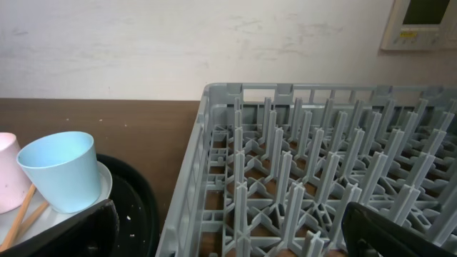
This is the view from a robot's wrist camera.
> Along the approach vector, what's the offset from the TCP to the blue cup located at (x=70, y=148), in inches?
7.6 inches.
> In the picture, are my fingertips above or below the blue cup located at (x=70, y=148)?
Below.
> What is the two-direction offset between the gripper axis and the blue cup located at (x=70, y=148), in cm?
Left 20.8 centimetres; down 8.1 centimetres.
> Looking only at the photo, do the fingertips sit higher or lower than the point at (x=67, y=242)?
Higher.
